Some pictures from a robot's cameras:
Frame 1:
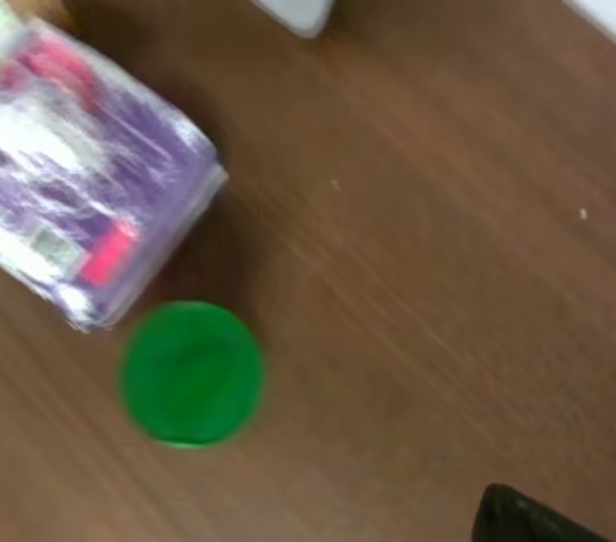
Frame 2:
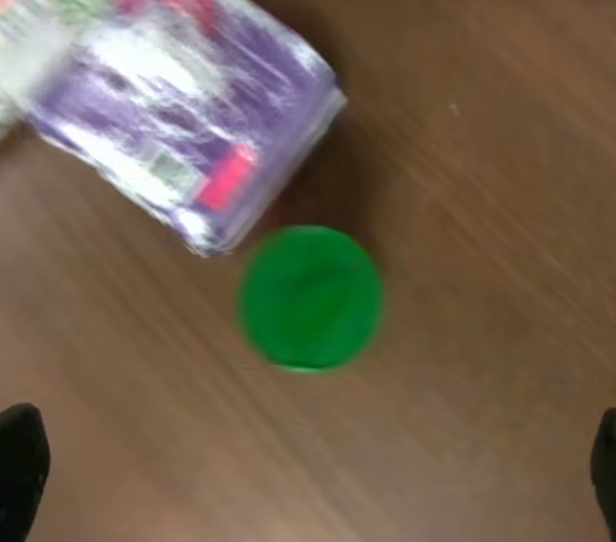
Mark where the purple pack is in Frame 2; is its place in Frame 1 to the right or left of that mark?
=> left
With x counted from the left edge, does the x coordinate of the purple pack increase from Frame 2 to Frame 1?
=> no
